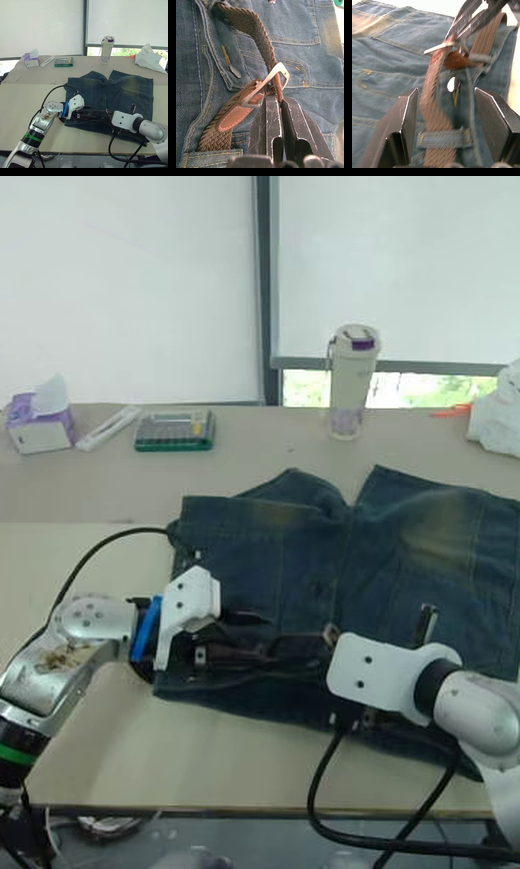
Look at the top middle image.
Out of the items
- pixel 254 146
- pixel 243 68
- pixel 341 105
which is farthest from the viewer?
pixel 341 105

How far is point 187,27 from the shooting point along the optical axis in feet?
0.430

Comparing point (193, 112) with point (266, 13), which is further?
point (266, 13)

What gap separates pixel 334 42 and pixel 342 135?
0.611 ft

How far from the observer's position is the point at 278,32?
0.696ft

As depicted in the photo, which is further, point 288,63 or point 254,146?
point 288,63

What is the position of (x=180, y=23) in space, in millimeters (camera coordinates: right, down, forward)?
(-73, -56, 130)

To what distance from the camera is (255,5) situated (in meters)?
0.200

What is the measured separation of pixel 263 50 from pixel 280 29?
131mm

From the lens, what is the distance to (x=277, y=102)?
0.263ft

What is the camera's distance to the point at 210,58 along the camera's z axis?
0.129 meters

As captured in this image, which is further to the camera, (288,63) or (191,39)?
(288,63)

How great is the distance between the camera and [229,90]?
13.2cm

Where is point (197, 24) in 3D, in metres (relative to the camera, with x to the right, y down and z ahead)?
(-0.061, -0.058, 0.135)

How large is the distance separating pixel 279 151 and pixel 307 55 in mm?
213

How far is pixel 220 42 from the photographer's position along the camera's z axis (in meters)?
0.137

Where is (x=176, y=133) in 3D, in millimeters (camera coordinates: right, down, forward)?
(-64, 38, 108)

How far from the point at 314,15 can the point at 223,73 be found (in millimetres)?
238

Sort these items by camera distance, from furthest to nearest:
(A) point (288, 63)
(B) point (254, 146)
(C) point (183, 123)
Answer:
(A) point (288, 63) → (C) point (183, 123) → (B) point (254, 146)

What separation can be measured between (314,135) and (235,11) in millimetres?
117

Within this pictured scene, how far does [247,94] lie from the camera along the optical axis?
0.104m

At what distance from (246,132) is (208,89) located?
0.058 metres

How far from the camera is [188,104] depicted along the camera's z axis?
116 millimetres
